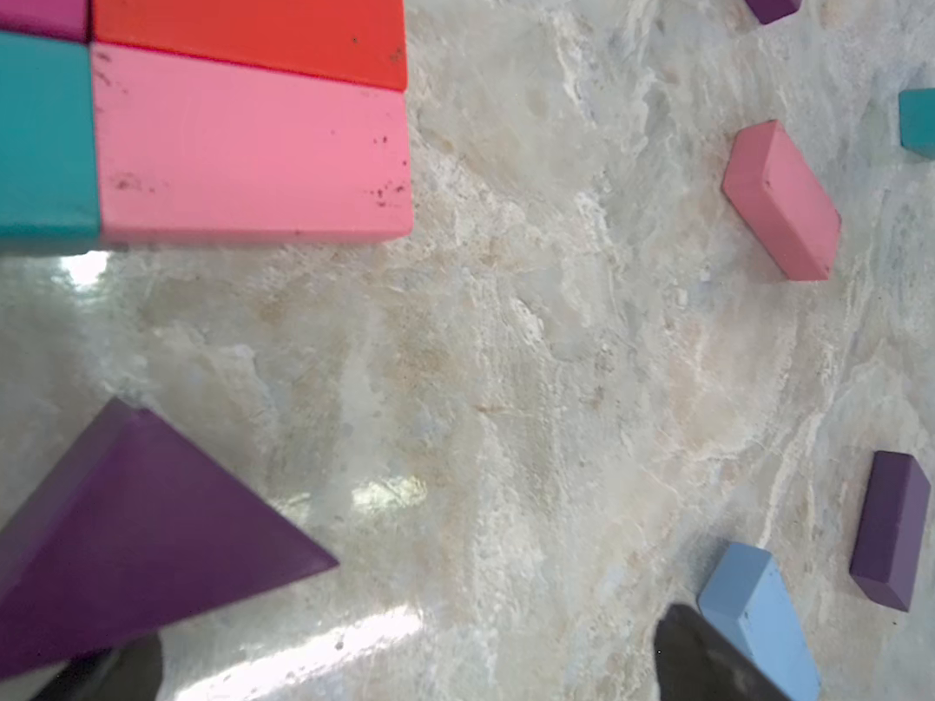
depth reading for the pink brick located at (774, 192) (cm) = 21.1
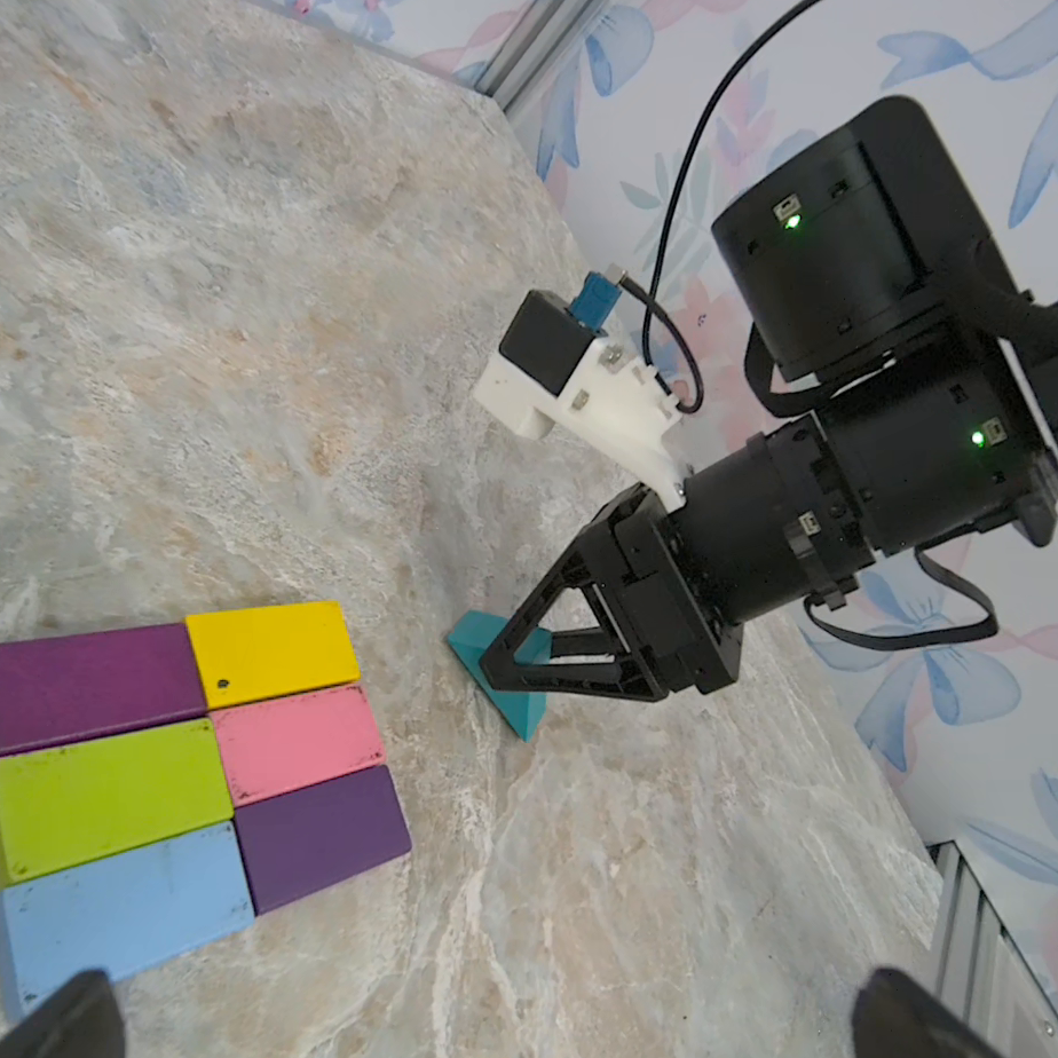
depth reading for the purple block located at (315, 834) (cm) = 24.6
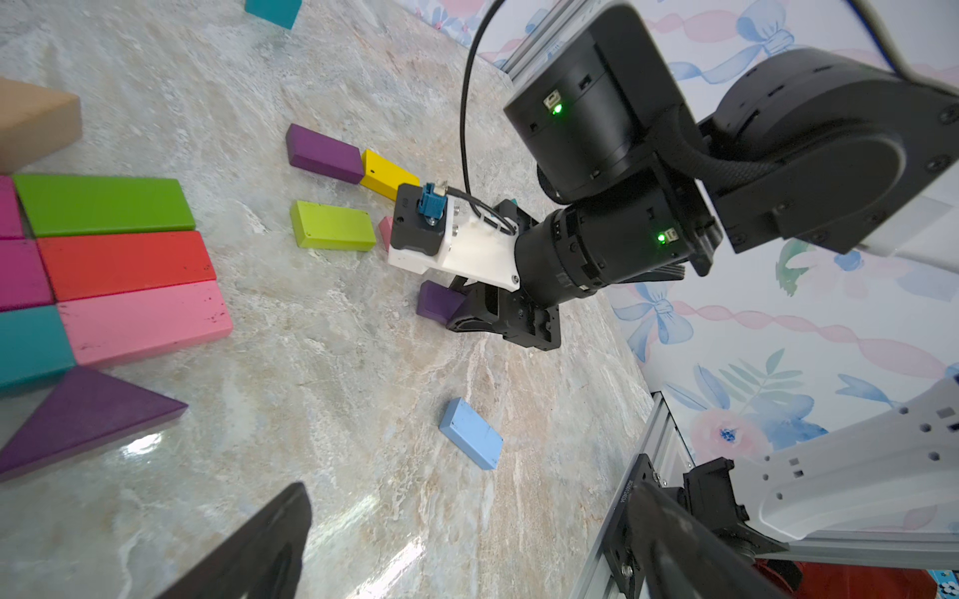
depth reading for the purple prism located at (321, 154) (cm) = 27.6
